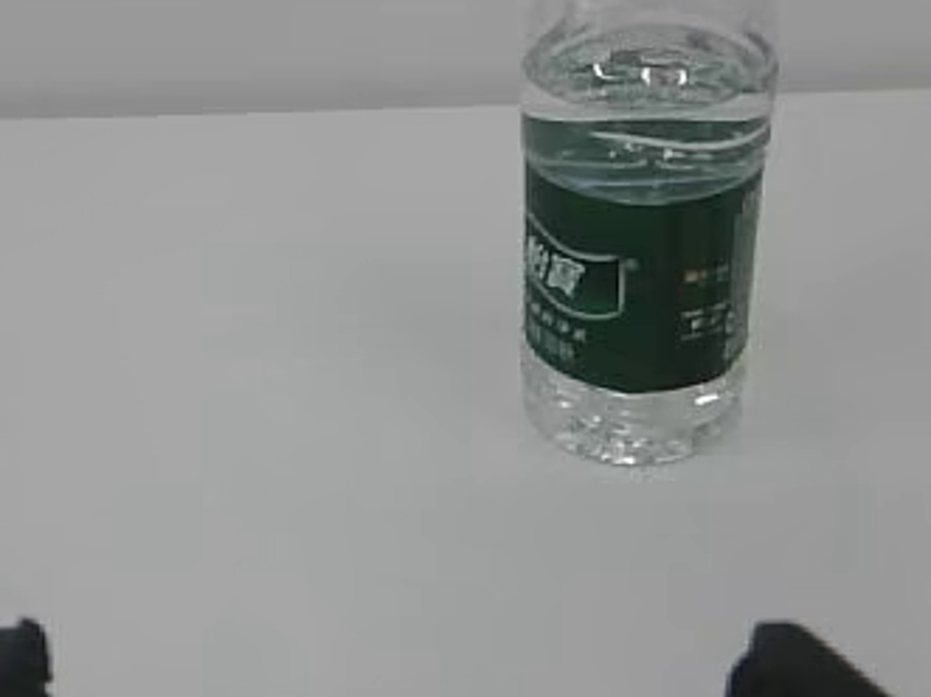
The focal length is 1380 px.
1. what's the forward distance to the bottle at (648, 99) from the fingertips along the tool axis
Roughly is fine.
21 centimeters
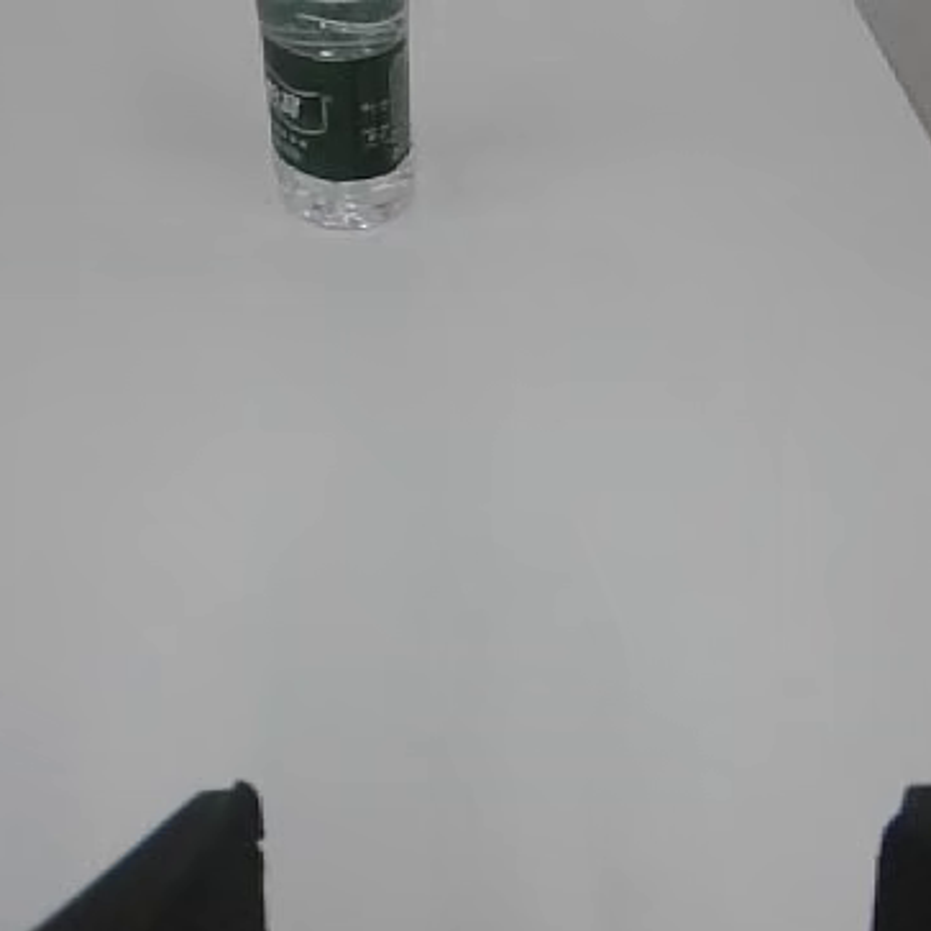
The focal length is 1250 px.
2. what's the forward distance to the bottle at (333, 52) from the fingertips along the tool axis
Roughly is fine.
43 centimeters
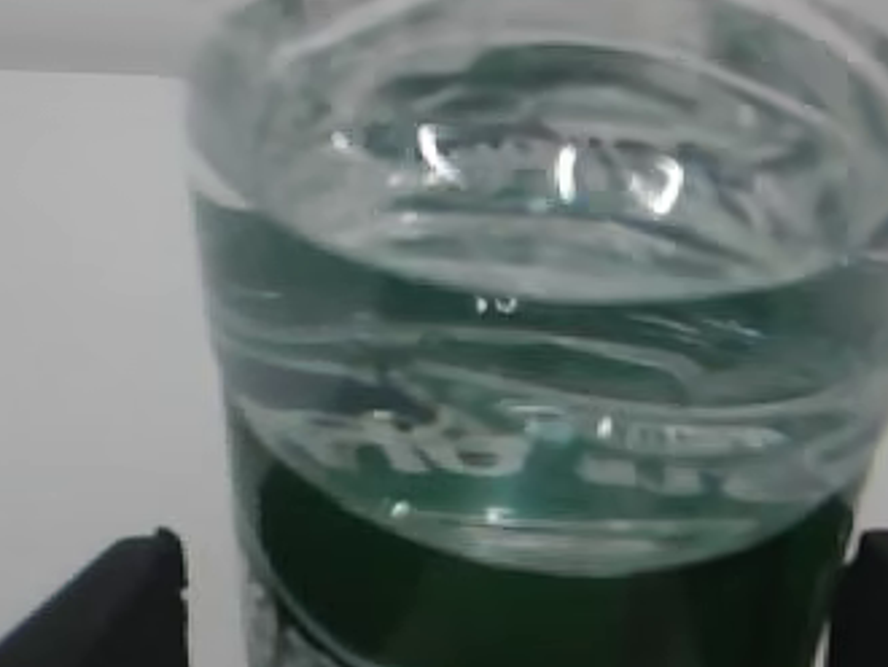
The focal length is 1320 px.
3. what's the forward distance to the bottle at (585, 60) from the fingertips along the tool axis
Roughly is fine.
24 centimeters
